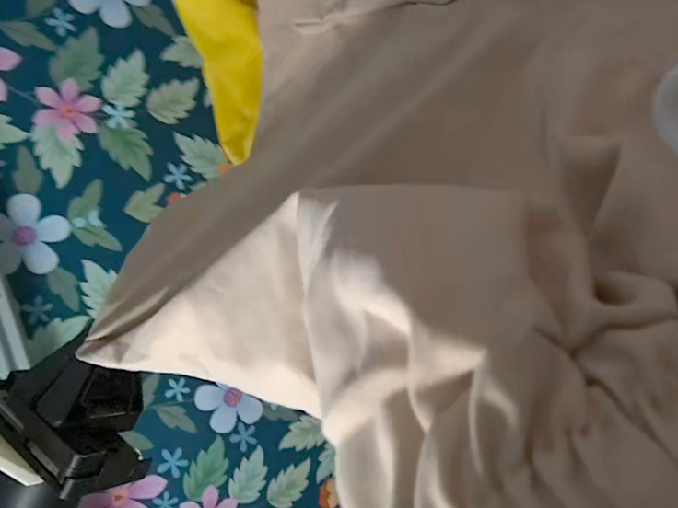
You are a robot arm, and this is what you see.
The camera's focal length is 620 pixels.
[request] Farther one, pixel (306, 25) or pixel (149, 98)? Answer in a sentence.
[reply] Between pixel (306, 25) and pixel (149, 98), the greater distance from the camera belongs to pixel (149, 98).
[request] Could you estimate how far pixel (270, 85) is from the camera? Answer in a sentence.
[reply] Pixel (270, 85) is at a depth of 47.5 centimetres.
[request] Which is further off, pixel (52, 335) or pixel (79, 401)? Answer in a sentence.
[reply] Looking at pixel (52, 335) and pixel (79, 401), the one further back is pixel (52, 335).
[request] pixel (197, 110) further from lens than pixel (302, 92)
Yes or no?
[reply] Yes.
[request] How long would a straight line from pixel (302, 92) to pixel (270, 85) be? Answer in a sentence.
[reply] The distance of pixel (302, 92) from pixel (270, 85) is about 4.3 centimetres.
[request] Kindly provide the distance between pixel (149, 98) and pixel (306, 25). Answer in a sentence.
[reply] The direct distance between pixel (149, 98) and pixel (306, 25) works out to 44.4 centimetres.
